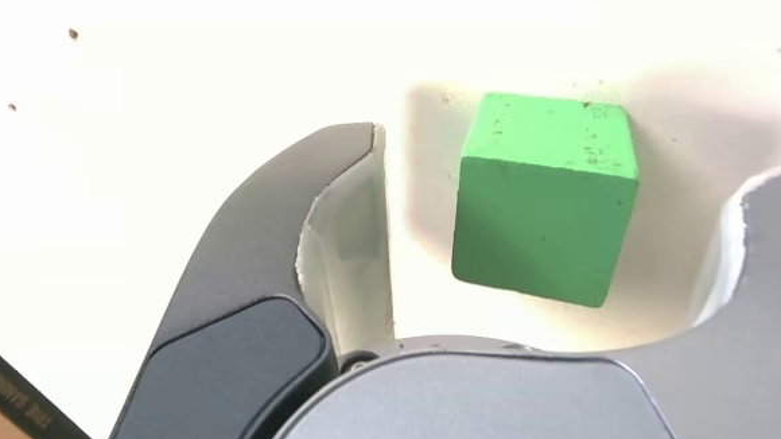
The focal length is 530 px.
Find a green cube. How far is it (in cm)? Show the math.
Location: (550, 170)
Opposite edges: (461, 177), (630, 211)
Apparent size = √((630 - 461)² + (211 - 177)²) = 172 px
Physical size ≈ 3.8 cm
Depth = focal length · physical size / apparent size = 530 · 3.8 / 172 = 11.7 cm
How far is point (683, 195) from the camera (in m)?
0.154
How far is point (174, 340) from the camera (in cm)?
7.0
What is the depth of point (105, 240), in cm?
25.2
